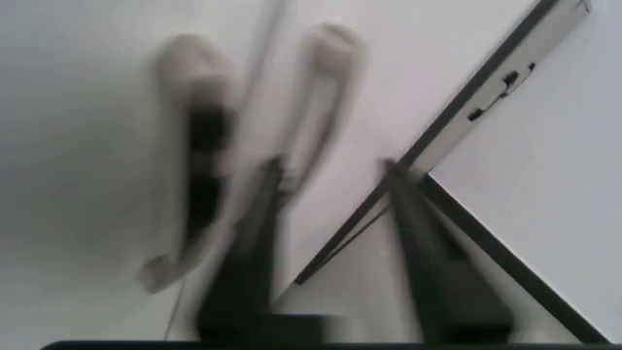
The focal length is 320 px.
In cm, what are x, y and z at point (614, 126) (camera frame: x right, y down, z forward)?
(65.1, -11.0, 66.4)

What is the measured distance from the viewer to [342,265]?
81.5 cm

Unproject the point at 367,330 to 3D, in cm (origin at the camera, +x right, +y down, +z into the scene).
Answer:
(13.6, 35.2, 73.1)

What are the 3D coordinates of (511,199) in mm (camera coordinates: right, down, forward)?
(549, 58, 850)

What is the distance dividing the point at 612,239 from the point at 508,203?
0.224 metres

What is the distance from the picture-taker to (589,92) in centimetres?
67.1

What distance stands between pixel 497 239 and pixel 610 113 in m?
0.409

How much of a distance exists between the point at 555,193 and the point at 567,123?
0.177 m

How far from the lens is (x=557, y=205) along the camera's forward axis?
0.785m

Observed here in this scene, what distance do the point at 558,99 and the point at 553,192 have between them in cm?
23.0

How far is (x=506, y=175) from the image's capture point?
0.836 m

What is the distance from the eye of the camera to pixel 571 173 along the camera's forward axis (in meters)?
0.746

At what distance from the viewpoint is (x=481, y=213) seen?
91.1cm

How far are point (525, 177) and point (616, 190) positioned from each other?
0.175 metres

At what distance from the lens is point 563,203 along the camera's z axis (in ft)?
2.542

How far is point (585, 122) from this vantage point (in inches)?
27.19

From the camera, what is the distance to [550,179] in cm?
78.0
